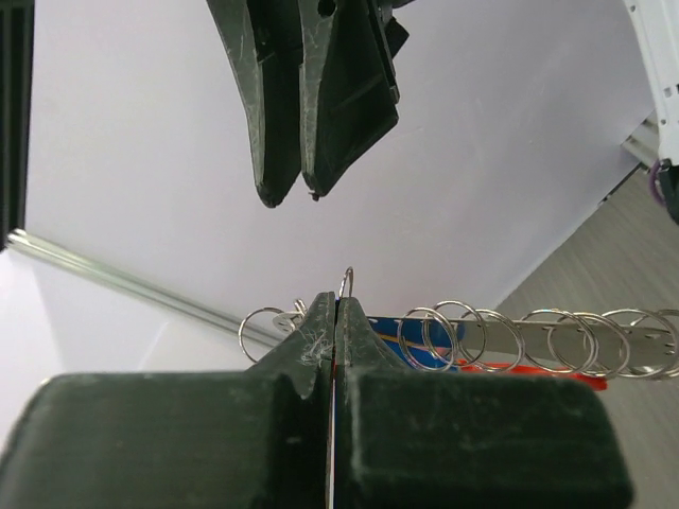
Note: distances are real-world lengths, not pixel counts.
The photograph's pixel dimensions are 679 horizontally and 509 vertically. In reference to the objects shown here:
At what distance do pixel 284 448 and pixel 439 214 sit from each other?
759mm

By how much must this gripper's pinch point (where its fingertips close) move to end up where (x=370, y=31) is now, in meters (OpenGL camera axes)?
(0.017, 0.123, -0.045)

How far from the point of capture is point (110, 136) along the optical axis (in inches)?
28.66

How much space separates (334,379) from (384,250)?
74.5cm

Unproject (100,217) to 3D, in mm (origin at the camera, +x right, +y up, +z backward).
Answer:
(-481, 77, -828)

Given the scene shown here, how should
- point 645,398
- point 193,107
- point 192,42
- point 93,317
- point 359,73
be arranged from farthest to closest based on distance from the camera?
point 93,317 → point 193,107 → point 192,42 → point 645,398 → point 359,73

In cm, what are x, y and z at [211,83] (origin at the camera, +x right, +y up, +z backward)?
(-20.6, 27.9, -66.4)

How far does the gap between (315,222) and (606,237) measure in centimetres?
48.5

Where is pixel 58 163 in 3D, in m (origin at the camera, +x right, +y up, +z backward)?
(-0.523, 0.173, -0.765)

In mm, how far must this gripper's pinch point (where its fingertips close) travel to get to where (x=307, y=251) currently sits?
696

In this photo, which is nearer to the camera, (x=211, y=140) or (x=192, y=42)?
(x=192, y=42)

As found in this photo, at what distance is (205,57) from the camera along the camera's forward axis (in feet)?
2.109

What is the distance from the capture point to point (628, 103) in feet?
2.082

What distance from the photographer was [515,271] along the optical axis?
822 mm

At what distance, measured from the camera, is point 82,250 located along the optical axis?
2.886 feet

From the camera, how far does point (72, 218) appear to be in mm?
835

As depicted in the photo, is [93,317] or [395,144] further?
[93,317]

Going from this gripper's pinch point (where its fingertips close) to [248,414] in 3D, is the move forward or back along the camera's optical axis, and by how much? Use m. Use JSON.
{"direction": "back", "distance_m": 0.118}

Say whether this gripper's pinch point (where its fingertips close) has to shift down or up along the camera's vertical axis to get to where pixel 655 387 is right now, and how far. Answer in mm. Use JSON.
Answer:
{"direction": "down", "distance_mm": 132}

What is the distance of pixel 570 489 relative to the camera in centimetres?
2.9

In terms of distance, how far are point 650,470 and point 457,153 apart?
49.6cm

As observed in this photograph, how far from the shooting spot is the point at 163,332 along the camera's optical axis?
88.0cm

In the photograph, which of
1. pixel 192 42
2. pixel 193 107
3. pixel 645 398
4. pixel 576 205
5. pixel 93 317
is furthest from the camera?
pixel 93 317

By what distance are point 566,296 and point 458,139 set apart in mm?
304

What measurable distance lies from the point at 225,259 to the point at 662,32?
75.5 cm

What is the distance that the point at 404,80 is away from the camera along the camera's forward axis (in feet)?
2.085
